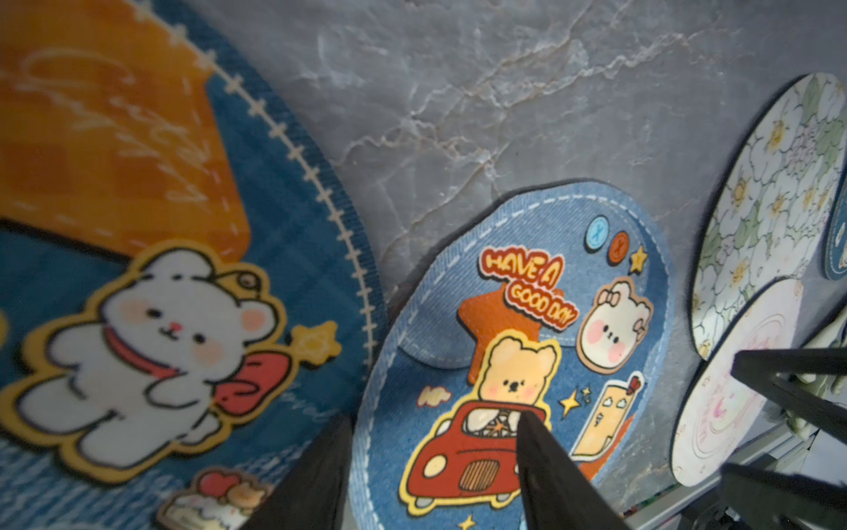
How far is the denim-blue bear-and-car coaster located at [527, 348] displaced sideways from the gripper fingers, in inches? right: 1.6
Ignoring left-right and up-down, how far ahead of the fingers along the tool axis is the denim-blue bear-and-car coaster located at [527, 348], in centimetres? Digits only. 3.1
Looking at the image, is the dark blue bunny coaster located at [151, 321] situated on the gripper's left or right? left
